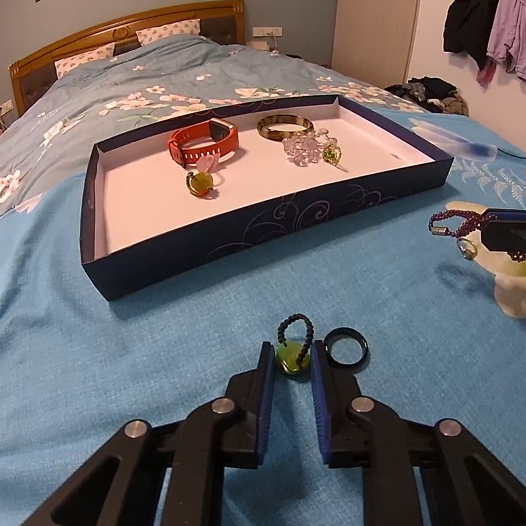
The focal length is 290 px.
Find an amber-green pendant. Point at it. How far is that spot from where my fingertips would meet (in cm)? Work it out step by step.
Where the fingertips would meet: pixel (290, 352), depth ≈ 13.1 cm
Amber-green pendant: pixel (288, 350), depth ≈ 12.6 cm
Forward = object depth - fingertip depth = 12.6 - 13.1 = -0.5 cm
Right of the fingertips ≈ -0.1 cm
Down from the fingertips ≈ -0.2 cm
Distance = √(forward² + right² + down²) = √((-0.5)² + (-0.1)² + (-0.2)²) = 0.5 cm
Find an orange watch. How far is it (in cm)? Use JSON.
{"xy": [223, 135], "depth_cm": 25.0}
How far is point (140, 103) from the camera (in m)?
0.515
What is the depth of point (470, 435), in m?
0.060
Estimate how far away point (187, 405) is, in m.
0.112
